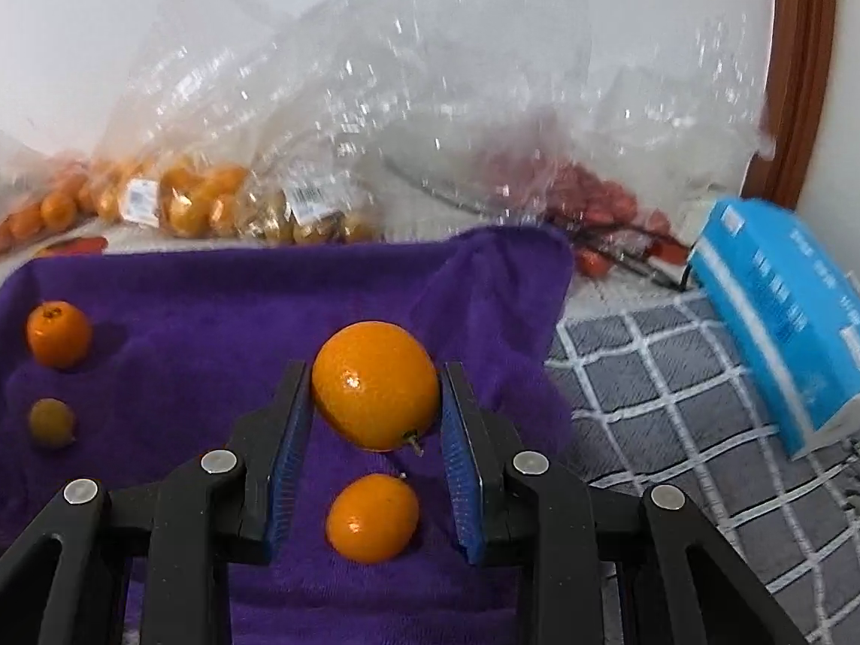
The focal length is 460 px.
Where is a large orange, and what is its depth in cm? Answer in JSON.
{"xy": [376, 388], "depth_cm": 10.1}
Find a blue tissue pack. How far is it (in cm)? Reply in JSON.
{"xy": [743, 269], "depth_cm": 20.2}
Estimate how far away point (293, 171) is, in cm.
32.7
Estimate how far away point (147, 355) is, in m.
0.244
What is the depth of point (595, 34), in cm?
35.3
